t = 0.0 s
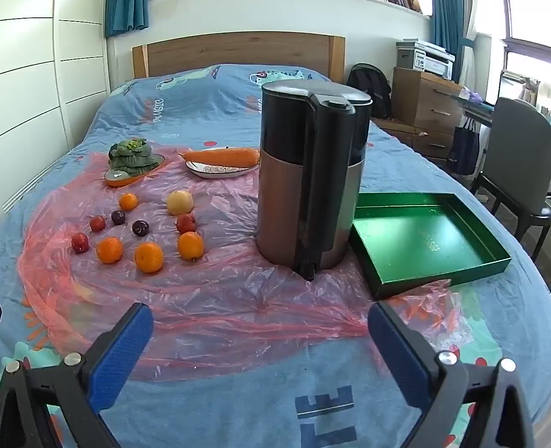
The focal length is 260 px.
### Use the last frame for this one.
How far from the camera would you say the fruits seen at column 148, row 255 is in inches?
Looks like 12.7 in.

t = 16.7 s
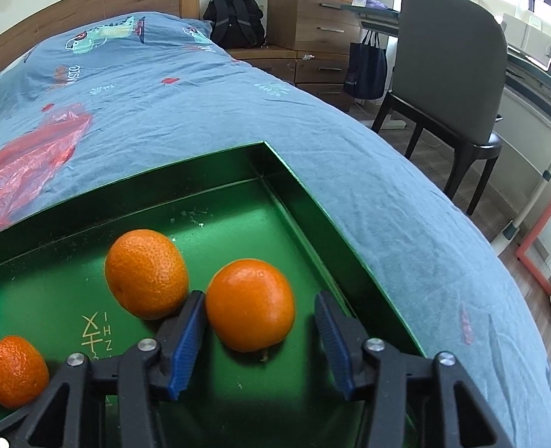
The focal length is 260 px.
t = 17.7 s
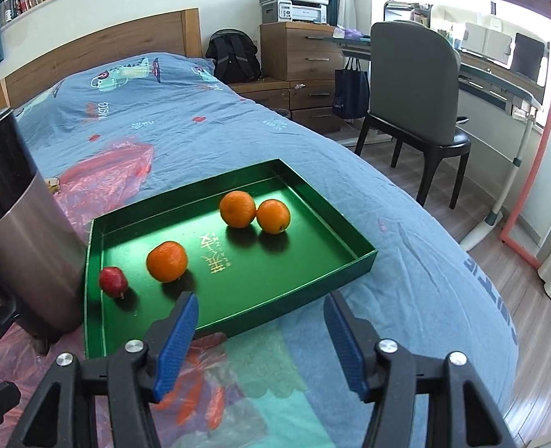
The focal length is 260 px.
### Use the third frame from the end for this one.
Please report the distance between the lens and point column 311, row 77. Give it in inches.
About 52.5 in.

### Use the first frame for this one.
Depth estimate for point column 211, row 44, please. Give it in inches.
It's roughly 56.2 in from the lens.

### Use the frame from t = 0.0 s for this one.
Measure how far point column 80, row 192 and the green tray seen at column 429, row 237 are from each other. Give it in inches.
About 30.6 in.

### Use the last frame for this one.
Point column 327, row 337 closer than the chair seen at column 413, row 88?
Yes.

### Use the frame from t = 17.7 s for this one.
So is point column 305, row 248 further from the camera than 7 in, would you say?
Yes.

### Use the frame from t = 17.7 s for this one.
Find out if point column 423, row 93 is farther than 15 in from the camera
Yes.

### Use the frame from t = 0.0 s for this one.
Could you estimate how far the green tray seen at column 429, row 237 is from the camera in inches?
About 15.9 in from the camera.

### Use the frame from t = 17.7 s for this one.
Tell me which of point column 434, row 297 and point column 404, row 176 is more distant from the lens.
Point column 404, row 176.

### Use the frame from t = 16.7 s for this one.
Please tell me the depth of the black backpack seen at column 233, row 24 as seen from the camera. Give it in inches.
Roughly 42.7 in from the viewpoint.

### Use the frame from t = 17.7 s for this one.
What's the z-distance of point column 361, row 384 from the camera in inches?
About 2.6 in.

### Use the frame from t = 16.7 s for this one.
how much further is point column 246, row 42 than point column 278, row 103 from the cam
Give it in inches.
Point column 246, row 42 sits 33.3 in further back.

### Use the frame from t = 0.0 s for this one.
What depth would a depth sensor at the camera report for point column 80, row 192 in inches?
Its depth is about 19.4 in.

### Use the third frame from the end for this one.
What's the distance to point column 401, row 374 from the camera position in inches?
About 2.9 in from the camera.

